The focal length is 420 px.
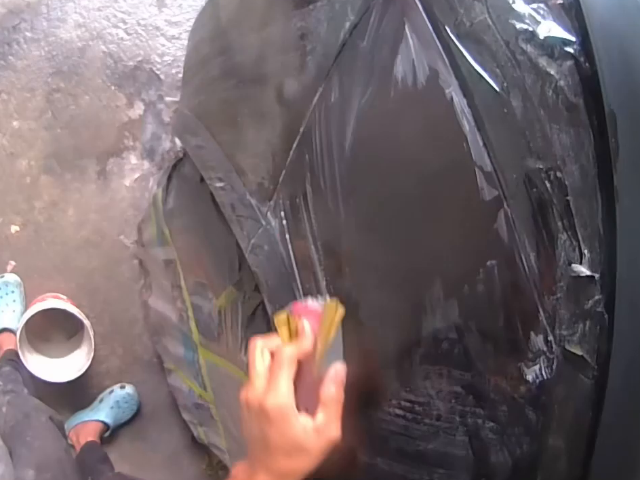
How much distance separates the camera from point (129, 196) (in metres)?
1.06

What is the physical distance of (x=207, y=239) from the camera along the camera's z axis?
64.4cm

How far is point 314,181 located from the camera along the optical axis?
372 millimetres

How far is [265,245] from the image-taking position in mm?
436

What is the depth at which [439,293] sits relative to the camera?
30.8 cm

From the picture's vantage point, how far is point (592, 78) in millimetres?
245

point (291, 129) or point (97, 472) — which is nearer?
point (291, 129)

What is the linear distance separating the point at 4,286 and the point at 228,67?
0.83 metres

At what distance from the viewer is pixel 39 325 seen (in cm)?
86.5

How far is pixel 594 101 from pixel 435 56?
0.421ft

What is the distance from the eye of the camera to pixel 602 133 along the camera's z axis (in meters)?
0.25

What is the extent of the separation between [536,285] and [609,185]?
9.5 cm

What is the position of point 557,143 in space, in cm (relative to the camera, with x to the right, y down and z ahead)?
(16.9, -6.7, 25.5)

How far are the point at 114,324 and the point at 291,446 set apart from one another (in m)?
0.97

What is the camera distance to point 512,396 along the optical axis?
28.2 cm

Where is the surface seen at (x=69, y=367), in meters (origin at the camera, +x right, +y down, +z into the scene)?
(-0.617, 0.322, 0.872)

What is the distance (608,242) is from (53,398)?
3.943 ft

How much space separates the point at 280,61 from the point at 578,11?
0.929 feet

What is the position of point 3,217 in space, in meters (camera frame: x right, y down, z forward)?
(-0.811, -0.060, 0.851)
